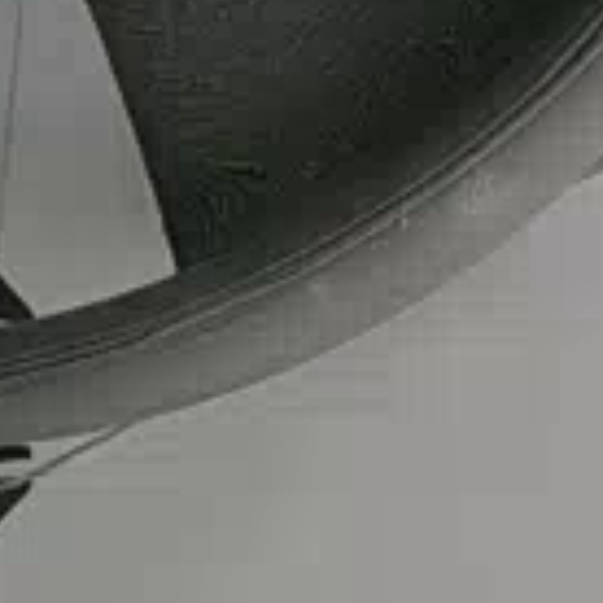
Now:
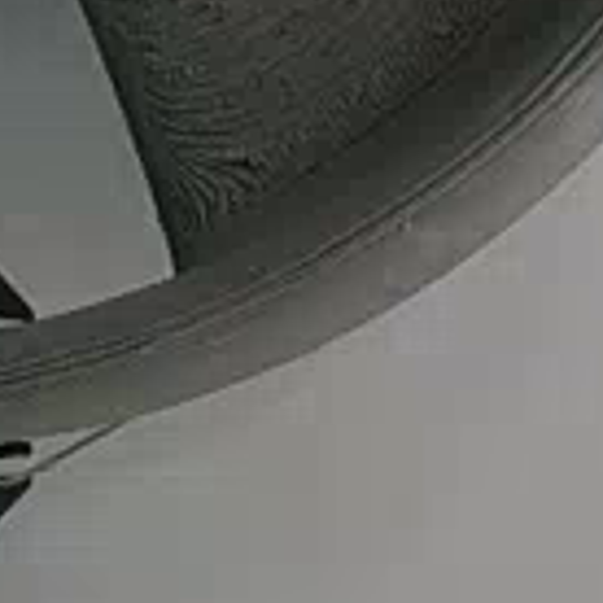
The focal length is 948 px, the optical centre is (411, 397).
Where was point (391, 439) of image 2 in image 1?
out of view
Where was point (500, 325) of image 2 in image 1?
out of view
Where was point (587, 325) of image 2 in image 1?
out of view
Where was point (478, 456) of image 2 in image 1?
out of view
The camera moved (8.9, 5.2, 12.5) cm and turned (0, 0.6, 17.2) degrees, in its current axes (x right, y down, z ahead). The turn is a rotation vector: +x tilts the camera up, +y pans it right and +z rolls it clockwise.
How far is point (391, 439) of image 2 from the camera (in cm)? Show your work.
Same point in image 1: out of view, so can't triangulate
Estimated depth ≈ 22.1 cm
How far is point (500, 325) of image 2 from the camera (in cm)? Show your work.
Same point in image 1: out of view, so can't triangulate
Estimated depth ≈ 21.8 cm
